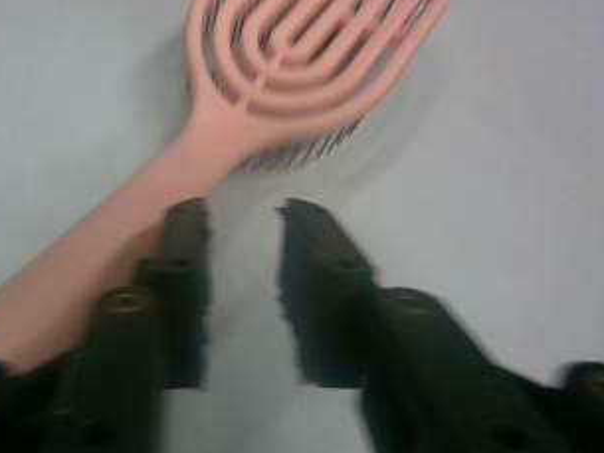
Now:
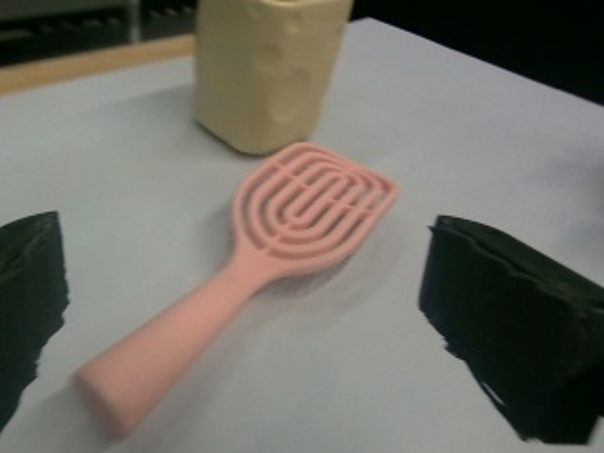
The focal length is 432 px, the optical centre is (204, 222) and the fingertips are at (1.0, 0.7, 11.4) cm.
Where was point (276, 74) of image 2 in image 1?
out of view
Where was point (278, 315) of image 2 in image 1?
[262, 200]
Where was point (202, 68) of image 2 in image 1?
out of view
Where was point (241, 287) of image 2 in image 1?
[206, 166]
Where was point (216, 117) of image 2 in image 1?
out of view
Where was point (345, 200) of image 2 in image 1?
[365, 16]
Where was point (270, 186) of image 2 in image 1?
out of view
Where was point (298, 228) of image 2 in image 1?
[291, 65]
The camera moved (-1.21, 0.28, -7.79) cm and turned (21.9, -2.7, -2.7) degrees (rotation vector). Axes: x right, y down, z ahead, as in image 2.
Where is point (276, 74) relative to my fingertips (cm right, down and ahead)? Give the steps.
Match in image 1: out of view, so can't triangulate
Depth ≈ 27.5 cm
Right of the camera = (x - centre x) · depth / focal length = (276 - 204) · 27.5 / 432 = 4.6 cm
Down from the camera = (y - centre y) · depth / focal length = (74 - 222) · 27.5 / 432 = -9.4 cm
From the fingertips = (right, down, depth) - fingertips = (4.6, -9.4, 27.5) - (1.0, 0.7, 11.4) = (3.6, -10.1, 16.1) cm
Between the fingers? no
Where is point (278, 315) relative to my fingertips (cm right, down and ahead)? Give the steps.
Match in image 1: (262, 200)
Lens distortion: small
With the camera's turn undone = (262, 200) rotated by (-21.9, 2.7, 2.7) degrees = (284, 375)
Parallax in y = 375 - 315 = 60 px
Pixels from centre = 375 - 222 = 153 px
Depth = (focal length · move down - pixels from centre · move ahead) / parallax = (432 · 0.28 - 153 · (-7.79)) / 60 = (120.96 - (-1191.87)) / 60 = 1312.83 / 60 = 21.9 cm
Right of the camera = (x - centre x) · depth / focal length = (278 - 204) · 21.9 / 432 = 3.8 cm
Down from the camera = (y - centre y) · depth / focal length = (315 - 222) · 21.9 / 432 = 4.7 cm
From the fingertips = (right, down, depth) - fingertips = (3.8, 4.7, 21.9) - (1.0, 0.7, 11.4) = (2.8, 4.0, 10.5) cm
Between the fingers? no
